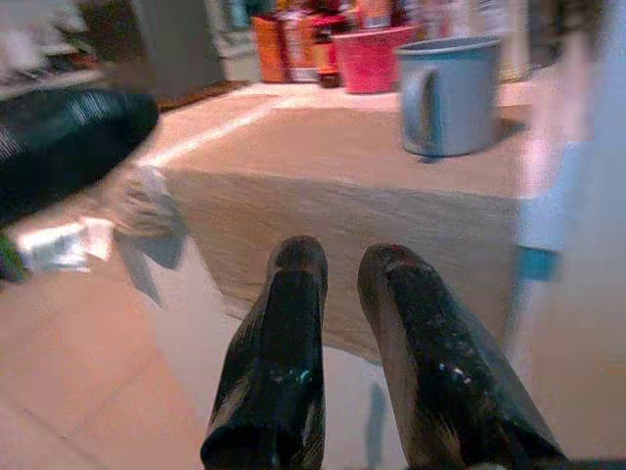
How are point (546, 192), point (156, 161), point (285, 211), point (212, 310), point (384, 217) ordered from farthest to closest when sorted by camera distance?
1. point (212, 310)
2. point (156, 161)
3. point (285, 211)
4. point (384, 217)
5. point (546, 192)

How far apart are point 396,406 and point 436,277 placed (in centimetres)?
2.5

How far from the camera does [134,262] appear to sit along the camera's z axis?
55.7cm

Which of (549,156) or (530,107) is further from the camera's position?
(530,107)

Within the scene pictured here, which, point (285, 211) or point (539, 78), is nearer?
point (285, 211)

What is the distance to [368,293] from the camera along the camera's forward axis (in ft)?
0.305

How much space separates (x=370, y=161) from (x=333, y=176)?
1.49 inches

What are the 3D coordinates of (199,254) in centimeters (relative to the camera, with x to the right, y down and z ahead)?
(-13.1, 2.7, 45.4)

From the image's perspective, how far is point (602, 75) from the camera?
0.193m

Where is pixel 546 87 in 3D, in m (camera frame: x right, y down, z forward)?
(0.255, -0.156, 0.431)

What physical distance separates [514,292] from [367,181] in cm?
12.5

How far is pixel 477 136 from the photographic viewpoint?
293 mm

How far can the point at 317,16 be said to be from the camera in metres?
0.643

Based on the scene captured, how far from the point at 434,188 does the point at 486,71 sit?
3.63 inches

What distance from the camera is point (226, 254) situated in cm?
42.2

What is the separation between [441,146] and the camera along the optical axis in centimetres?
29.6

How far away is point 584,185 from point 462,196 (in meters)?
0.064

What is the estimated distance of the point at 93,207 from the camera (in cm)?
48.9

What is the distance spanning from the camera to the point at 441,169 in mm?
282

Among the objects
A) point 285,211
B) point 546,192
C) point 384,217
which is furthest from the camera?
point 285,211

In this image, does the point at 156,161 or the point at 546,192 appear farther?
the point at 156,161

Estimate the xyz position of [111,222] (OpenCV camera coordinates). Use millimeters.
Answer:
(-246, -9, 480)

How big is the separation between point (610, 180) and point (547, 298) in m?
0.084
